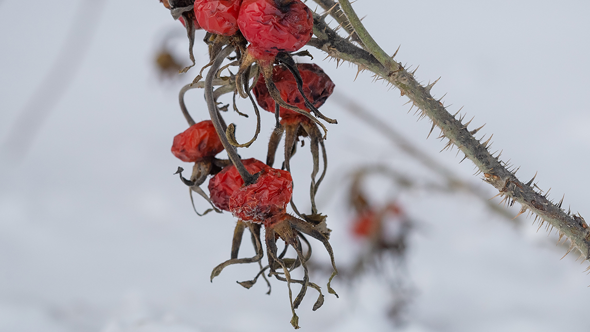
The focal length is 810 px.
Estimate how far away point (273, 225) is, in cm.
19.8
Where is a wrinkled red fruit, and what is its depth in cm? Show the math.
Location: (291, 91)
Edges: (255, 97), (332, 81)
Size in pixels = √((332 - 255)² + (97 - 81)²) = 79 px
Actual size ≈ 1.9 cm
Distance from the camera = focal length · actual size / size in pixels = 810 · 1.9 / 79 = 19.5 cm
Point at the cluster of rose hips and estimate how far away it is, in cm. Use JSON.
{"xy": [275, 89], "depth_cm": 17.9}
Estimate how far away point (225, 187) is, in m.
0.20
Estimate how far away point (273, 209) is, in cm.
19.2
